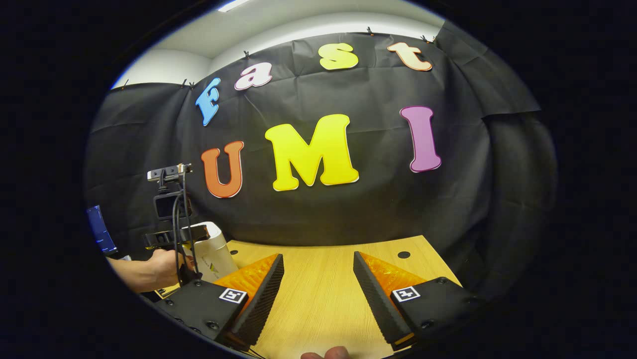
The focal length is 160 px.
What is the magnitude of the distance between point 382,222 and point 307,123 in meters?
0.588

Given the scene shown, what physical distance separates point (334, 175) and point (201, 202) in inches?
29.30

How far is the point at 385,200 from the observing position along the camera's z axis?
2.043 feet

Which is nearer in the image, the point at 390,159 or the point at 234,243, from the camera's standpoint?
the point at 390,159

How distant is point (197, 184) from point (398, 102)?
3.594 feet

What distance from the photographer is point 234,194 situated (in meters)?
0.717

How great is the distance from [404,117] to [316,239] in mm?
737

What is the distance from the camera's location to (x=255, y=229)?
2.477 feet

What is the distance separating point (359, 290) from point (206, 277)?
49.1 cm

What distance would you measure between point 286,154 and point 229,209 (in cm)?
45.1

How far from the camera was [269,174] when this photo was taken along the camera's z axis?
2.221ft

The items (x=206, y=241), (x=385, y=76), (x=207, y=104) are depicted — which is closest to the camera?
(x=206, y=241)

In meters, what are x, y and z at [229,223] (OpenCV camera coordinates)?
(-0.490, 0.239, 0.749)

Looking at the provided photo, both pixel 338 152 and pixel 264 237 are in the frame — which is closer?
pixel 338 152

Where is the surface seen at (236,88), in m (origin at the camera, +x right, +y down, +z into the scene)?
(-0.471, -0.617, 0.653)

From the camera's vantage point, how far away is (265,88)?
0.632 metres

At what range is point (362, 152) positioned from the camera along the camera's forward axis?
59.9 centimetres

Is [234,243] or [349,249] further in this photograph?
[234,243]

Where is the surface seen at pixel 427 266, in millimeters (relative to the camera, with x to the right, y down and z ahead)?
(412, 354, 427)

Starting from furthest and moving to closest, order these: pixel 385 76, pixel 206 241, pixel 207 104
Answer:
pixel 207 104 > pixel 385 76 > pixel 206 241

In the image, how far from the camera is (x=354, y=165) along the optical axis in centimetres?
61.2

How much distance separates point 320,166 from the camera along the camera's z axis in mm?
632

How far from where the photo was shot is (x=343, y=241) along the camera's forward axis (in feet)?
2.337
